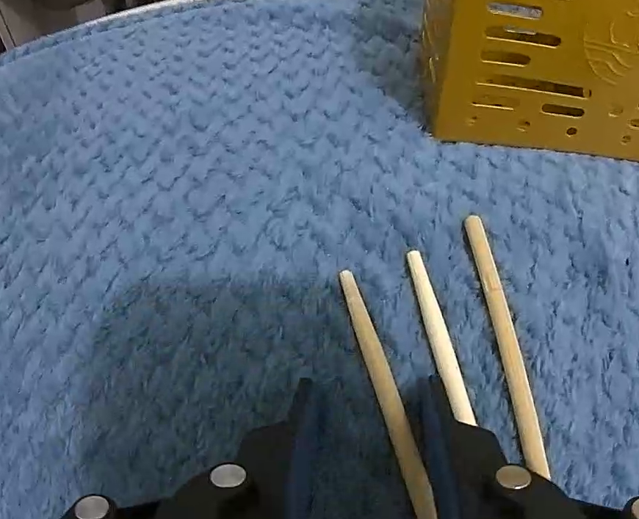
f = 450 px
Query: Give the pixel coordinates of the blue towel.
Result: <112, 195>
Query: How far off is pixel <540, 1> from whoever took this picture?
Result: 124 millimetres
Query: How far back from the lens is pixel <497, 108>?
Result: 165 millimetres
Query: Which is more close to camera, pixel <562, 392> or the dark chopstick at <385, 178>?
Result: Not in this picture
